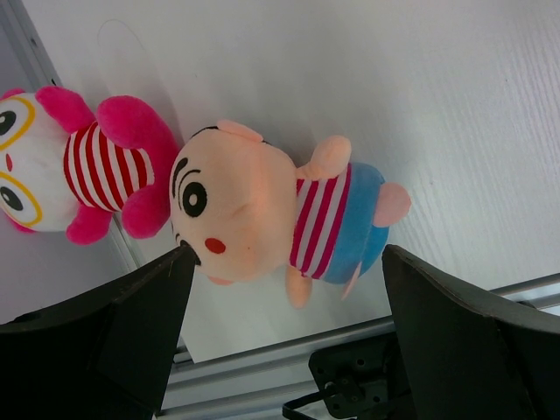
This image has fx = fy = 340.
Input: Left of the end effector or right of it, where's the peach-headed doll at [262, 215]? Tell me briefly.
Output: It's left for the peach-headed doll at [262, 215].
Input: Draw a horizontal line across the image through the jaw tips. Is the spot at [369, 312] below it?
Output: Yes.
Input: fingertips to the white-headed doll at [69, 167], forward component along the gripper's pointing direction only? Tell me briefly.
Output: Roughly 4.8 in.
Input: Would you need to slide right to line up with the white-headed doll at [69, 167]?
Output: no
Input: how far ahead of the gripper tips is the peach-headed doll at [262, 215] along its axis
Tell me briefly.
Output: Roughly 2.2 in ahead of the tips.
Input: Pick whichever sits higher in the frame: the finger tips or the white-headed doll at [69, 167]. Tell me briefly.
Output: The white-headed doll at [69, 167] is higher in the frame.
